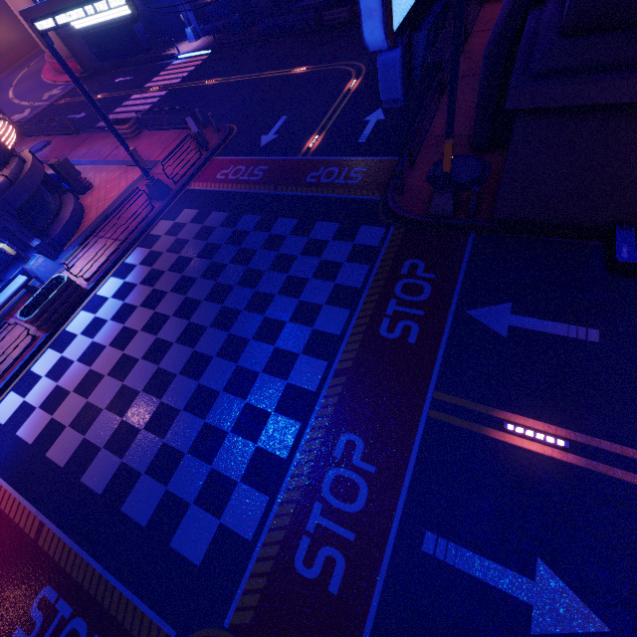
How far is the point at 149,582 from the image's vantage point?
717cm

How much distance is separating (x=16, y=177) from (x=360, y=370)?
17452mm

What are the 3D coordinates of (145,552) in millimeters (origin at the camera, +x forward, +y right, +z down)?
(7527, -4081, 5540)

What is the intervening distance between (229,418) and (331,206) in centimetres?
879

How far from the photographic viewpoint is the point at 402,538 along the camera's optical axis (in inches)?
254

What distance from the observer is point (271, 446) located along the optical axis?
26.7 ft

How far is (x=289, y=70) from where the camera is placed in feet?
72.1

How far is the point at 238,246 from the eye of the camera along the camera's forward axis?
1290 centimetres

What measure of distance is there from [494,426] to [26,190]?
67.0 feet

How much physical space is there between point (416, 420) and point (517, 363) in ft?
9.25

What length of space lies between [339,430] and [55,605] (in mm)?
7717

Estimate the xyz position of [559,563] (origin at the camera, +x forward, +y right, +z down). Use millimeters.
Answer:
(5699, 4319, 4390)

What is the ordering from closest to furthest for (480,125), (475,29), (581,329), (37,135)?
(581,329) < (480,125) < (475,29) < (37,135)

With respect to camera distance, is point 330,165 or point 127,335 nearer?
point 127,335

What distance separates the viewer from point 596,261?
8656mm

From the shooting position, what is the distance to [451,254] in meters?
10.0

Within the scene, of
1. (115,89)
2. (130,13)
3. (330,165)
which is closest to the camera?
(130,13)

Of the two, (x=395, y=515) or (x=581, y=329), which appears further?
(x=581, y=329)

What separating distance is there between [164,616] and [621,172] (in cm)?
1437

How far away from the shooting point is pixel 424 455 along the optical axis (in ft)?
23.5

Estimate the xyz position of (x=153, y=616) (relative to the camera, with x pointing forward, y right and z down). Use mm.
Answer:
(6801, -3517, 6365)

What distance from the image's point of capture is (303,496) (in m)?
7.34

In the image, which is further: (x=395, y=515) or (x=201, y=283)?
(x=201, y=283)
